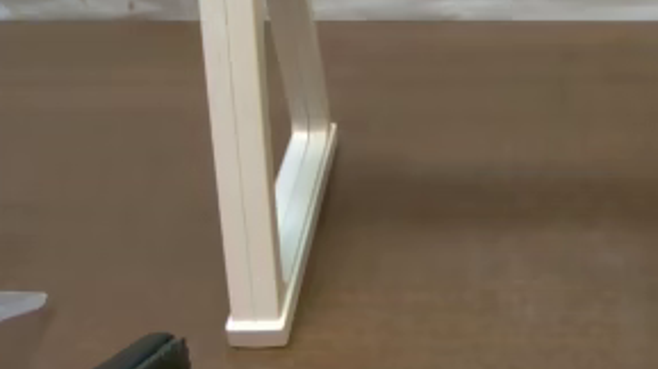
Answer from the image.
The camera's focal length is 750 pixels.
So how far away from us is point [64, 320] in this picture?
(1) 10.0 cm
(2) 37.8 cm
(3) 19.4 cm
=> 2
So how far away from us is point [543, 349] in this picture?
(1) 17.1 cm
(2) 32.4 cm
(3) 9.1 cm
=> 2
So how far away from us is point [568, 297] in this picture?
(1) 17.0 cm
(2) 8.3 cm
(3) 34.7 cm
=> 3
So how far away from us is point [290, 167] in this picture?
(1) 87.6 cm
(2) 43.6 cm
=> 2
